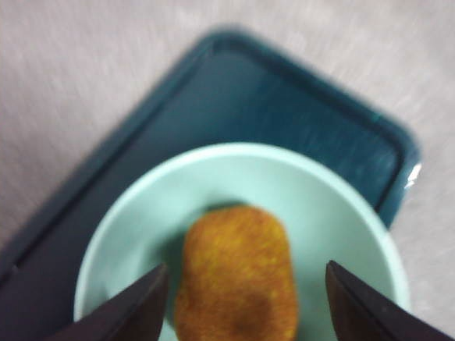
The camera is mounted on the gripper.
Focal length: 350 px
**Question:** Tell me how much farther the gripper must advance to line up with the dark plate at [289, 109]. No need to be exact.
**Answer:** That'd be 13 cm.

**Question:** Estimate how far the bowl at [352, 226] sits to the left or right of the gripper tips. No need to be exact.
**Answer:** That's 4 cm right.

**Question:** Within 4.8 cm, is the end effector aimed at the yellow-brown fruit at [236, 296]? (Y/N)
**Answer:** Y

**Question:** wrist cam says up or down from the tool axis for the dark plate at [289, 109]?
**Answer:** Needs to go up.

**Question:** Is the target, the dark plate at [289, 109], left or right of where the fingers are?
**Answer:** Right.

